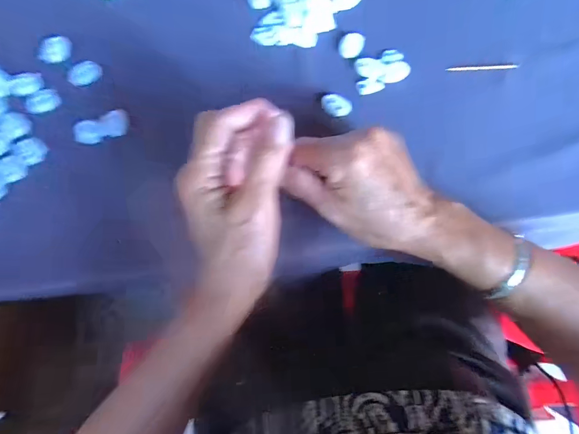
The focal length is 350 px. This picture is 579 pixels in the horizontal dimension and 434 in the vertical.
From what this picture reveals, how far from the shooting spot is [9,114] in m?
0.323

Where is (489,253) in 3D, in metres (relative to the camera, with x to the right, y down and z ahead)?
(0.139, 0.025, 0.231)

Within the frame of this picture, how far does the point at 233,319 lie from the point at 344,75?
0.746 ft

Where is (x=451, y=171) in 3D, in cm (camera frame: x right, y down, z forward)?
(18.3, -5.1, 38.3)

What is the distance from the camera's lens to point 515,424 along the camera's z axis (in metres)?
0.260

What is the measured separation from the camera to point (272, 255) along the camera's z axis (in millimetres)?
224

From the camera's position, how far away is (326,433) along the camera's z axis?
23.4cm

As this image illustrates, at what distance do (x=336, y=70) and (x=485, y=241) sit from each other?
19.2 cm

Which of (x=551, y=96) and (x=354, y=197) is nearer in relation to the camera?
(x=354, y=197)

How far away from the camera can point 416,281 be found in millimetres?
387

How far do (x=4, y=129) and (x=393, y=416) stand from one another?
1.297 ft

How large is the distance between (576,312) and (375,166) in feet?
0.611

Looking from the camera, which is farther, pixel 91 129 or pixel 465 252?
pixel 91 129

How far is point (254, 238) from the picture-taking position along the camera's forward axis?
204mm

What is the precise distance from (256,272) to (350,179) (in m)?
0.084

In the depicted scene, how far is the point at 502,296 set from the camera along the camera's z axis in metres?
0.231

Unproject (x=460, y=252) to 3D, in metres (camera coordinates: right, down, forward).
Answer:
(0.120, 0.025, 0.235)

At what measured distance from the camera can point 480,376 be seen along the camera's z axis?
1.077 ft

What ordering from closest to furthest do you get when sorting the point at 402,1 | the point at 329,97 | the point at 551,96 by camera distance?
the point at 329,97, the point at 551,96, the point at 402,1

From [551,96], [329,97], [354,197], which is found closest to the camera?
[354,197]

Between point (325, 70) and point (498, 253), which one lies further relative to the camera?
point (325, 70)

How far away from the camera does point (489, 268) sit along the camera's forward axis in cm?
23.0

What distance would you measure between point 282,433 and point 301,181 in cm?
18.7
